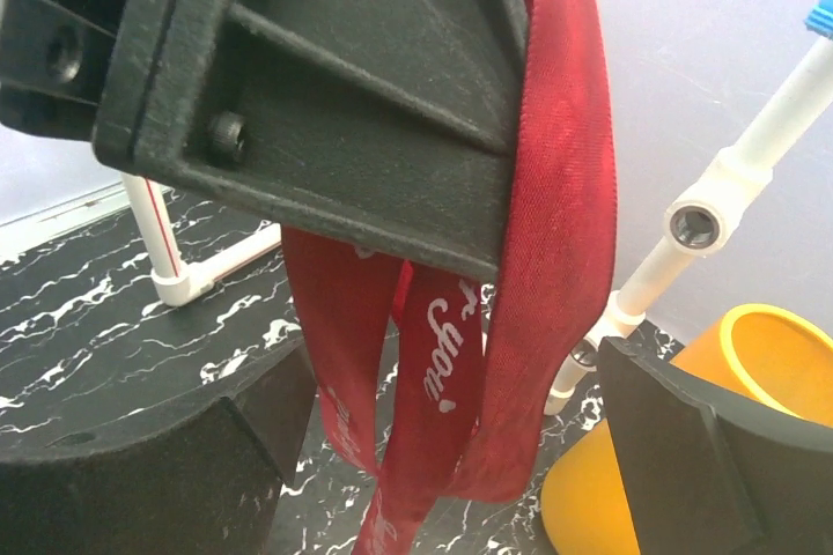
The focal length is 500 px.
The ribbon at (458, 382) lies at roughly 0.10 metres from the camera.
